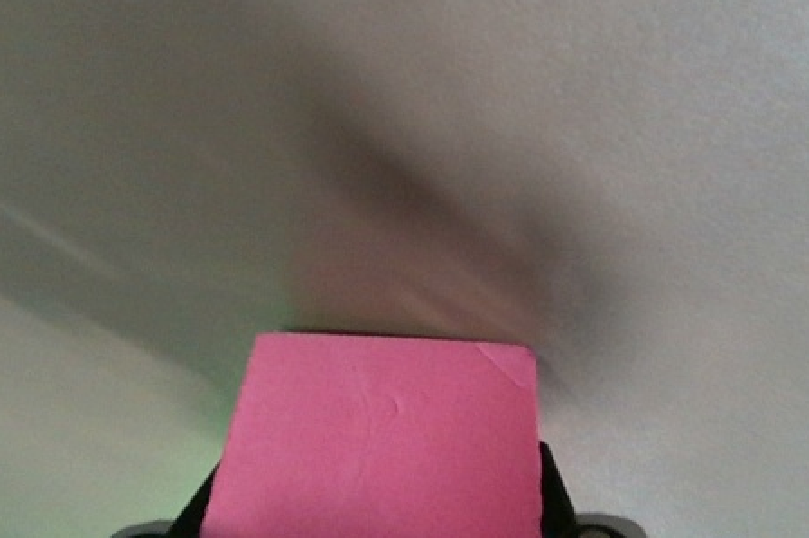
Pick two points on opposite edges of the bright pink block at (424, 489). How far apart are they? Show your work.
Real size ≈ 5.8 cm
Edges: (216, 475), (539, 497)
Apparent size = √((539 − 216)² + (497 − 475)²) = 324 px
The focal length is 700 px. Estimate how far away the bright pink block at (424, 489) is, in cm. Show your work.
Distance from the camera = focal length × real size ÷ apparent size = 700 × 5.8 ÷ 324 = 12.5 cm
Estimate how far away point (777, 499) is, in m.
0.164
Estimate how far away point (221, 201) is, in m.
0.135
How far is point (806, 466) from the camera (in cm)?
15.4
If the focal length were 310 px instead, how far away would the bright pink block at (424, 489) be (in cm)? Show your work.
Distance from the camera = focal length × real size ÷ apparent size = 310 × 5.8 ÷ 324 = 5.5 cm
